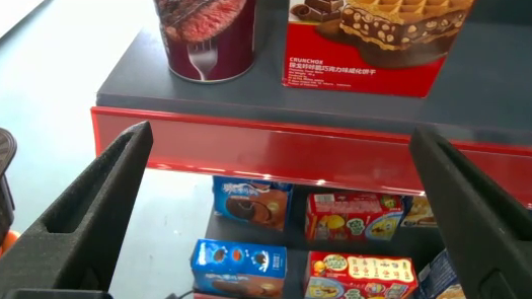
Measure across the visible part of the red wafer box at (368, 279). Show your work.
Physical span ≈ 15.4 cm
Endpoints: (306, 275), (418, 283)
Apparent span = √((418 − 306)² + (283 − 275)²) = 112 px
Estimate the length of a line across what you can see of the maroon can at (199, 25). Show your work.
Physical span ≈ 6.0 cm
Endpoints: (161, 25), (253, 25)
Apparent span = 253 − 161 = 92 px
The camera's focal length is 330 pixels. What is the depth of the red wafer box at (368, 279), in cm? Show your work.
Depth = focal length × physical span / apparent span = 330 × 15.4 / 112 = 45.4 cm
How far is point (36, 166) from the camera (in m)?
1.272
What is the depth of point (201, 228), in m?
1.102
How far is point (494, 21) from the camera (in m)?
0.285
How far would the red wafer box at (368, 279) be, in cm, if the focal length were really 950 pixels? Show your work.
Depth = focal length × physical span / apparent span = 950 × 15.4 / 112 = 130.6 cm
